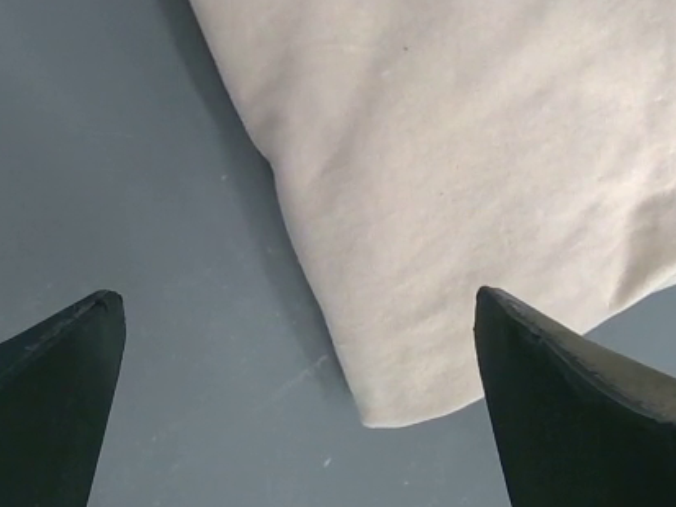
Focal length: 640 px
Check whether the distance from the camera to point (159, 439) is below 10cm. no
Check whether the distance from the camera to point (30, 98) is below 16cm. no
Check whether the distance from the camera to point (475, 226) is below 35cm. yes
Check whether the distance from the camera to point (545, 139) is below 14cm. no
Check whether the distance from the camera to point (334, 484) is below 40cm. yes
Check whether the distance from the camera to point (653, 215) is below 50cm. yes
